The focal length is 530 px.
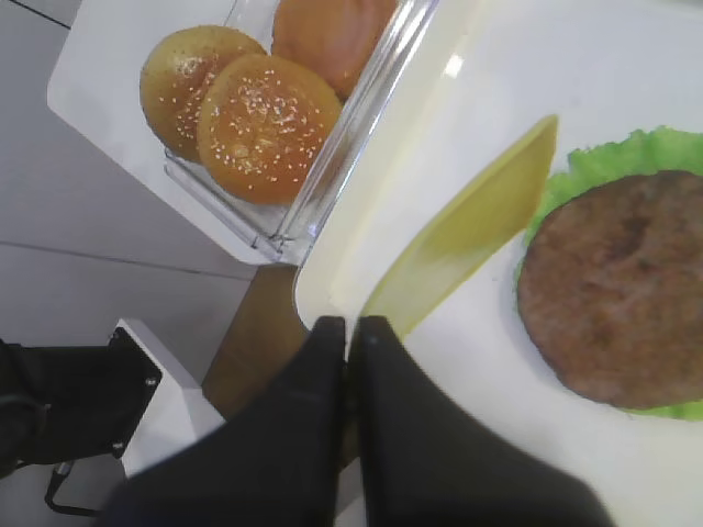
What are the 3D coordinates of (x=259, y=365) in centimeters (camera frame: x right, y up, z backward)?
(-28.3, -35.2, -160.0)

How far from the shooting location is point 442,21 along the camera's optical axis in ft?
1.00

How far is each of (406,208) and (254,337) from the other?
138.4 centimetres

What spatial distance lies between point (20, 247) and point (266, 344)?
2.423 feet

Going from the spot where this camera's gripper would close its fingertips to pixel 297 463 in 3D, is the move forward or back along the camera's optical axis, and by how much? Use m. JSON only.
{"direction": "back", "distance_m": 0.062}

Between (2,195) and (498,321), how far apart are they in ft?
3.20

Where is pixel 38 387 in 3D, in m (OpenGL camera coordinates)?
(-0.235, -0.105, -0.403)

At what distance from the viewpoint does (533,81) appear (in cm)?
28.7

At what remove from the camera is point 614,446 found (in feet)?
0.78

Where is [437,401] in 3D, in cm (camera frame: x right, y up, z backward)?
(1.3, -2.3, -8.1)

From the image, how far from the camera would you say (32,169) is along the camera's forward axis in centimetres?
96.3

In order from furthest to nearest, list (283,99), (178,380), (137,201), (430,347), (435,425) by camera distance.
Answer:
(137,201), (178,380), (283,99), (430,347), (435,425)

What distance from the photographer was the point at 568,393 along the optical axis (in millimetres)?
251

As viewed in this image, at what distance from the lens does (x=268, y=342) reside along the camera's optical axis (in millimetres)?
1593

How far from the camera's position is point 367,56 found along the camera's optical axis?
1.076 ft

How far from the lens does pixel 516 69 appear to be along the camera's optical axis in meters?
0.29

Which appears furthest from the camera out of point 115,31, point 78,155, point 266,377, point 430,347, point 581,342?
point 266,377

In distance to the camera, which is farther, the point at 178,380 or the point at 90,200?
the point at 90,200

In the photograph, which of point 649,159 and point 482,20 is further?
point 482,20

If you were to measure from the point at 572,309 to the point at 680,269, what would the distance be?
0.132ft

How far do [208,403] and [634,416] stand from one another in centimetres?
36.6

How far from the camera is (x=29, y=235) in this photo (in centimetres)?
102.5

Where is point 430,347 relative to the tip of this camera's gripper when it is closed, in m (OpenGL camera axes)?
(0.042, -0.030, -0.171)

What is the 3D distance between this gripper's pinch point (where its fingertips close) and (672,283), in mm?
140

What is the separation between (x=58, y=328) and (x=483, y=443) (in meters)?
1.32

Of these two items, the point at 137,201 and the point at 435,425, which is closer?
the point at 435,425

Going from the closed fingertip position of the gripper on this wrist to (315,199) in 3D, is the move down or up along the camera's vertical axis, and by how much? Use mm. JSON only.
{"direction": "up", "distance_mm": 53}
